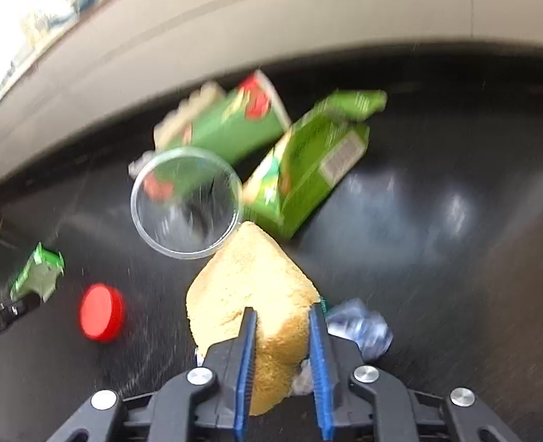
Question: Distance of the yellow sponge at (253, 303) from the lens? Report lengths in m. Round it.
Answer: It's about 0.12 meters away.

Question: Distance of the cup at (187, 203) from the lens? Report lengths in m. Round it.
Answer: It's about 0.26 meters away.

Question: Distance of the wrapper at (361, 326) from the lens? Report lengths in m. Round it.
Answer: It's about 0.17 meters away.

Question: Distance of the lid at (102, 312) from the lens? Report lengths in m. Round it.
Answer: It's about 0.27 meters away.

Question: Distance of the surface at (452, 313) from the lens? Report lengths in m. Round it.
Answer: It's about 0.18 meters away.

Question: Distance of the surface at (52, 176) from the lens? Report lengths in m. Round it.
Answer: It's about 0.50 meters away.

